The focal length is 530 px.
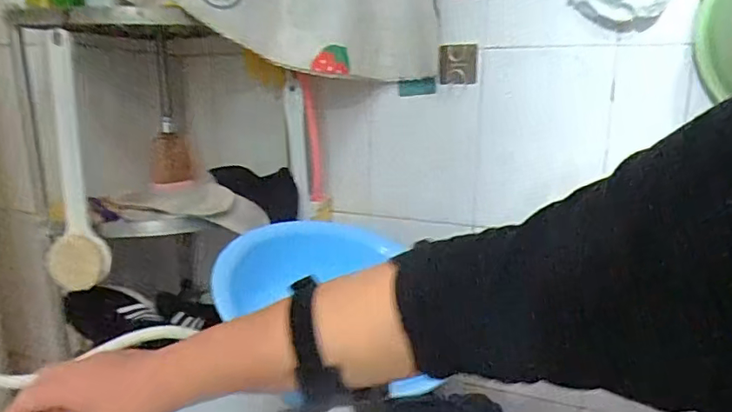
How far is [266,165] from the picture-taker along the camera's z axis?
4.352 ft

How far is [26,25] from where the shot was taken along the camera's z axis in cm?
78.2

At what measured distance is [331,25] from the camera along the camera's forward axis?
92.7 cm

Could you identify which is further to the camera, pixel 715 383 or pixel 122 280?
pixel 122 280

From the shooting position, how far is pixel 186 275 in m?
1.121

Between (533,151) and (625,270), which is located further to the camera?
(533,151)

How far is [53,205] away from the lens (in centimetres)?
81.0

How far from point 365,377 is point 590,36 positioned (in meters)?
0.661

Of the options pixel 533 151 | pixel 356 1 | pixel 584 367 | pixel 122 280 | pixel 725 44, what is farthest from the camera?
pixel 122 280

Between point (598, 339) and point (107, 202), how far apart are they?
2.755 feet

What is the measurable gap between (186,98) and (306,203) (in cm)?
40.0

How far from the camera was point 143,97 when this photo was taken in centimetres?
97.9

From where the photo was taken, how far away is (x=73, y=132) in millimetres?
743

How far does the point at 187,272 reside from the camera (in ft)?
3.674

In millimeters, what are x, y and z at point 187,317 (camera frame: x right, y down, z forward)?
(-312, 195, 926)

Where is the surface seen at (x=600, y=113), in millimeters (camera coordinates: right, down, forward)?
(391, -154, 885)

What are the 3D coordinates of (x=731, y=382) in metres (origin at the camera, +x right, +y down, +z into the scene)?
(0.173, 0.084, 0.252)

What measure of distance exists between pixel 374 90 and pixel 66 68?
0.464 meters

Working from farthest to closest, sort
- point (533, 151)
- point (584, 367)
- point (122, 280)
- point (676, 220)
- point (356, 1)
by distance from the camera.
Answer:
1. point (122, 280)
2. point (533, 151)
3. point (356, 1)
4. point (584, 367)
5. point (676, 220)

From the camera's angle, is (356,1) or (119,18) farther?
(356,1)

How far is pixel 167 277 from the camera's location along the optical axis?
1.117 meters

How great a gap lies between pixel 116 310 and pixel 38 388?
494 millimetres

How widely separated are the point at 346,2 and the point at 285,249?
1.351 feet
